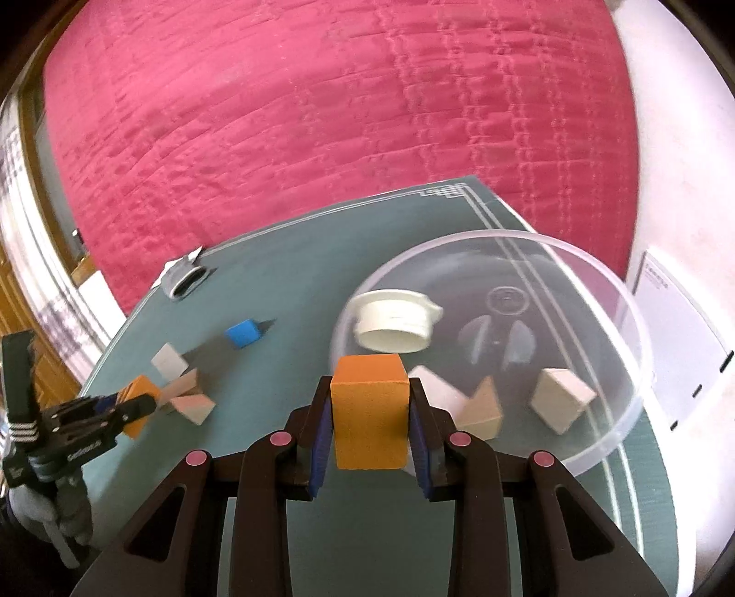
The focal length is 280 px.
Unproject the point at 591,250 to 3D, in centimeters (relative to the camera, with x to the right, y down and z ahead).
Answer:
(57.3, -15.4, 54.9)

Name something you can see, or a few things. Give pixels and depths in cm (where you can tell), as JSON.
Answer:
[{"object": "orange block", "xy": [370, 413], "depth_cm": 10.2}, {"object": "white cup", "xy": [395, 324], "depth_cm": 17.2}, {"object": "clear plastic bowl", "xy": [636, 404]}]

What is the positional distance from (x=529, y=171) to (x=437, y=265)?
423 mm

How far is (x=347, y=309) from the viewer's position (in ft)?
0.712

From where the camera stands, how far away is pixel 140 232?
0.583 meters

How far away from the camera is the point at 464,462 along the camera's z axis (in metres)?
0.067

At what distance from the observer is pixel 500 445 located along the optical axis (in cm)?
13.6

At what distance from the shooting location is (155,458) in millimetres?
184

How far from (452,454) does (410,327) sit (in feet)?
0.347

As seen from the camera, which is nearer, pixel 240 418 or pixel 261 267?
pixel 240 418

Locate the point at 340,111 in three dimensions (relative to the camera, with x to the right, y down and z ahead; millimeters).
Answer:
(-53, -374, 434)

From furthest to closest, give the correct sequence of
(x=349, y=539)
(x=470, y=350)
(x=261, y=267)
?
(x=261, y=267) → (x=470, y=350) → (x=349, y=539)

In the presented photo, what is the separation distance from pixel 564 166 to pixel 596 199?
12.8 cm

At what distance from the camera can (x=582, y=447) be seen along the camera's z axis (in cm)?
11.3

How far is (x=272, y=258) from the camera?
0.423 m

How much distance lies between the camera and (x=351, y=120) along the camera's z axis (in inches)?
17.57

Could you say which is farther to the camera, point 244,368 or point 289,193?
point 289,193

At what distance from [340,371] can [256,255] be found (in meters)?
0.413
